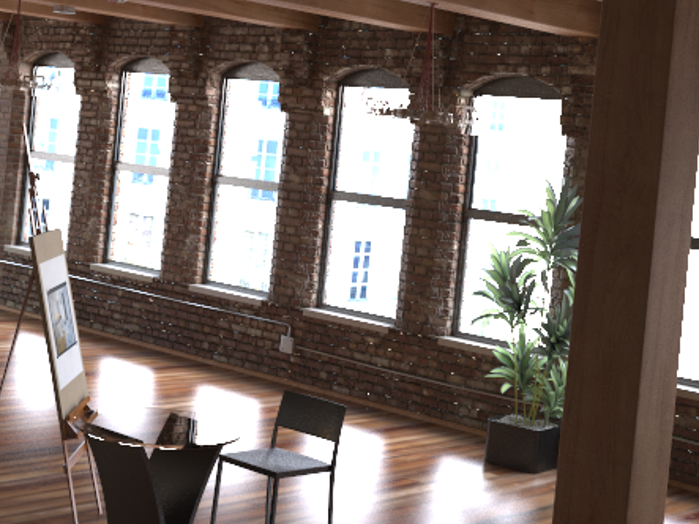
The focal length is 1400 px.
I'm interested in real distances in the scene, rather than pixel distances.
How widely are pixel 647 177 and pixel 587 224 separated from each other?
11.4 inches

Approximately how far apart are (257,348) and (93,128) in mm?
3149

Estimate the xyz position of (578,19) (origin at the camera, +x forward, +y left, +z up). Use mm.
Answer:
(9892, -1626, 1722)

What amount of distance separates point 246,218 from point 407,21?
9.97 ft

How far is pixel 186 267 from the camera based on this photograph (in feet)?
43.8

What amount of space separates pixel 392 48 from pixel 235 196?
93.0 inches

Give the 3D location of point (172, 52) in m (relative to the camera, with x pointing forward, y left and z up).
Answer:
(13.10, 1.68, 1.98)

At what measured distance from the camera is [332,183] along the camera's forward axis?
12.3m

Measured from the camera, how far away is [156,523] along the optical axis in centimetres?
593

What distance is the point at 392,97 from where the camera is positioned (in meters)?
8.52

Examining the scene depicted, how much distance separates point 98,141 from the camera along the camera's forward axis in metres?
14.2

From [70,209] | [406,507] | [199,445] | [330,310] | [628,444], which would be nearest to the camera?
[628,444]

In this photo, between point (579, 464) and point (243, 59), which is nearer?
point (579, 464)

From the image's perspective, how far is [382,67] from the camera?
1172cm

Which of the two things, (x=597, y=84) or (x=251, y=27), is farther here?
(x=251, y=27)

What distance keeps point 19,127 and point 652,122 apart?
11251 mm

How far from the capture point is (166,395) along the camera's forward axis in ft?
37.5

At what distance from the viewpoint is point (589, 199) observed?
5.06 meters

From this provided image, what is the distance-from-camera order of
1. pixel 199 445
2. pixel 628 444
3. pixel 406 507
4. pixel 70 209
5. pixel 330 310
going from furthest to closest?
pixel 70 209
pixel 330 310
pixel 406 507
pixel 199 445
pixel 628 444

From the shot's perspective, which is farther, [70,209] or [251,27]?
[70,209]

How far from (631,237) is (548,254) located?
4.94 m

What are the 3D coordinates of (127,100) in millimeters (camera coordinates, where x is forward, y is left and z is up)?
(14145, 2278, 1652)

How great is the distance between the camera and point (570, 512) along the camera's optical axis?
5.14 m
